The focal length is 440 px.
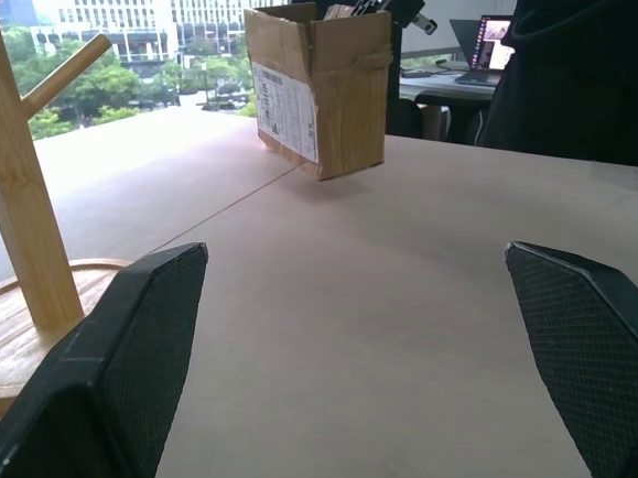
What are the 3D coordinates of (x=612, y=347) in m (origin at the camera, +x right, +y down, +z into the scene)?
(0.045, 0.017, 0.066)

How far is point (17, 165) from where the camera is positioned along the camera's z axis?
20.5 centimetres

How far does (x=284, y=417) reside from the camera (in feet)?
0.66

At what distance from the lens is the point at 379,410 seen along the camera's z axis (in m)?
0.20

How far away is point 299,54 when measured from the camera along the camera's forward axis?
0.40 m

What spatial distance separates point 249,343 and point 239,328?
0.02 m

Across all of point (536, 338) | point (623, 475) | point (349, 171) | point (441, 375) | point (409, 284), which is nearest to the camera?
point (623, 475)

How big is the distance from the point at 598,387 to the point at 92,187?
50.9 cm

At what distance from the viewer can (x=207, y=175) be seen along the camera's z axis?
19.69 inches

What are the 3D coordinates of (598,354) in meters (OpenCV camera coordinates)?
(0.045, 0.018, 0.070)

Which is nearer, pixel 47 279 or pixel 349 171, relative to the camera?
pixel 47 279

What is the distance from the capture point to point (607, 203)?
41.6 centimetres

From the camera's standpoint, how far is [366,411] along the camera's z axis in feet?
0.67

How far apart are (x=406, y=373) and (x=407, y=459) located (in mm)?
50

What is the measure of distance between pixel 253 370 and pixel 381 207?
226 millimetres

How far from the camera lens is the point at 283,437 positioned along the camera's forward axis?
0.19 metres

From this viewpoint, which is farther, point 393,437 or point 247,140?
point 247,140

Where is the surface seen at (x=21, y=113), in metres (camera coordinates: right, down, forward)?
(-0.141, -0.059, 0.202)

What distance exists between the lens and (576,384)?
0.248 feet

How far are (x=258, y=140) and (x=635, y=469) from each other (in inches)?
23.65

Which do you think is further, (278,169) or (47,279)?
(278,169)

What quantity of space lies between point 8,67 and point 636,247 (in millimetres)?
423

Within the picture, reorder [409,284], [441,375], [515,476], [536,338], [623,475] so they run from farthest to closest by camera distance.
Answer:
[409,284]
[441,375]
[515,476]
[536,338]
[623,475]
